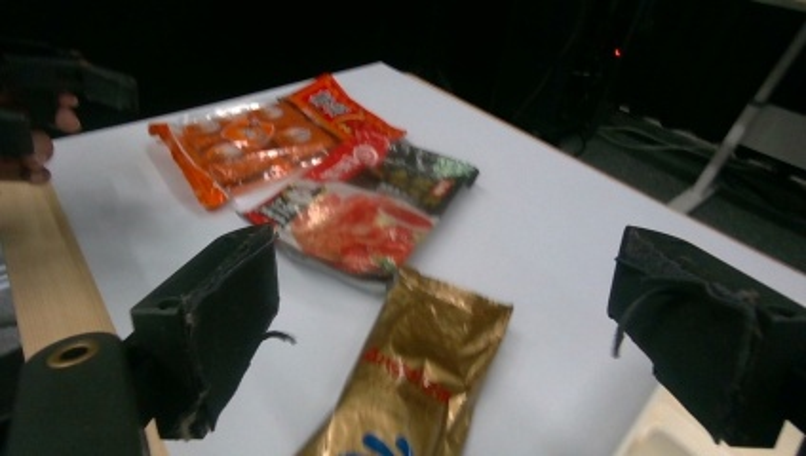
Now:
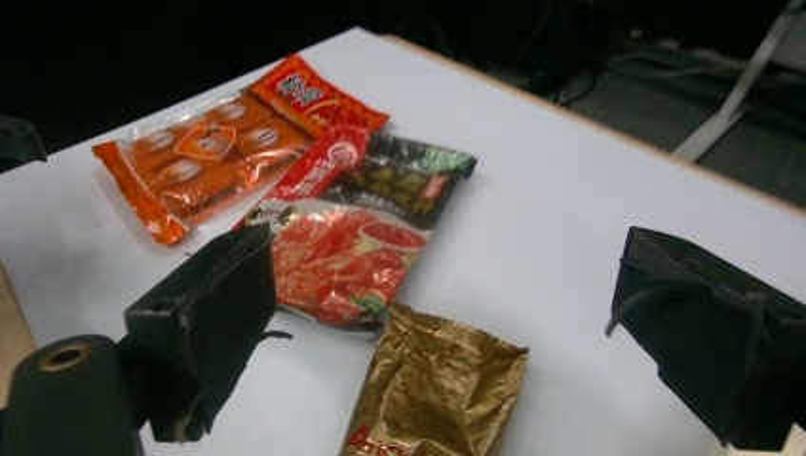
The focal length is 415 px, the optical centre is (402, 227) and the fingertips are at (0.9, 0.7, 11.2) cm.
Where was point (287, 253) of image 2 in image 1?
[316, 220]
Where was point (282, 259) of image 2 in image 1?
[310, 225]
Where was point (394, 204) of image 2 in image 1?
[408, 195]
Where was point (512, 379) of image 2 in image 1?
[498, 329]
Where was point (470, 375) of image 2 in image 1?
[463, 327]
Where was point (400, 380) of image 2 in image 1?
[406, 320]
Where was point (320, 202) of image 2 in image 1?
[346, 186]
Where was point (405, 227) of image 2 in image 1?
[417, 212]
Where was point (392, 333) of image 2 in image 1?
[401, 289]
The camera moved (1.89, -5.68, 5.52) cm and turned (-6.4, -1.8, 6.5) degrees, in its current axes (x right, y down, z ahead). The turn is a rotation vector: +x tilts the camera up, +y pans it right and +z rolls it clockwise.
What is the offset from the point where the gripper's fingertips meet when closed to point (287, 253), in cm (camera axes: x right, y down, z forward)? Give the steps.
Same point in image 1: (316, 220)
Lens distortion: small
Corrected for the turn = (316, 220) rotated by (6.4, 1.8, -6.5) degrees = (326, 183)
Disparity in y = 183 - 253 = -70 px
Pixels from centre = 183 - 227 = -44 px
Depth = (focal length * move down - pixels from centre * move ahead) / disparity = (415 * (-5.68) - (-44) * 5.52) / (-70) = (-2357.2 - (-242.88)) / (-70) = -2114.32 / (-70) = 30.2 cm
Right of the camera = (x - centre x) * depth / focal length = (287 - 402) * 30.2 / 415 = -8.4 cm
Down from the camera = (y - centre y) * depth / focal length = (253 - 227) * 30.2 / 415 = 1.9 cm
From the fingertips = (right, down, depth) - fingertips = (-8.4, 1.9, 30.2) - (0.9, 0.7, 11.2) = (-9.3, 1.2, 19.0) cm
Would the fingertips close on that exact spot? no
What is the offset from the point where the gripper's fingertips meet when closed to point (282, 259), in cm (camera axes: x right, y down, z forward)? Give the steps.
Same point in image 1: (310, 225)
Lens distortion: small
Corrected for the turn = (310, 225) rotated by (6.4, 1.8, -6.5) degrees = (321, 188)
Disparity in y = 188 - 259 = -71 px
Pixels from centre = 188 - 227 = -39 px
Depth = (focal length * move down - pixels from centre * move ahead) / disparity = (415 * (-5.68) - (-39) * 5.52) / (-71) = (-2357.2 - (-215.28)) / (-71) = -2141.92 / (-71) = 30.2 cm
Right of the camera = (x - centre x) * depth / focal length = (282 - 402) * 30.2 / 415 = -8.7 cm
Down from the camera = (y - centre y) * depth / focal length = (259 - 227) * 30.2 / 415 = 2.3 cm
From the fingertips = (right, down, depth) - fingertips = (-8.7, 2.3, 30.2) - (0.9, 0.7, 11.2) = (-9.6, 1.6, 19.0) cm
Would the fingertips close on that exact spot? no
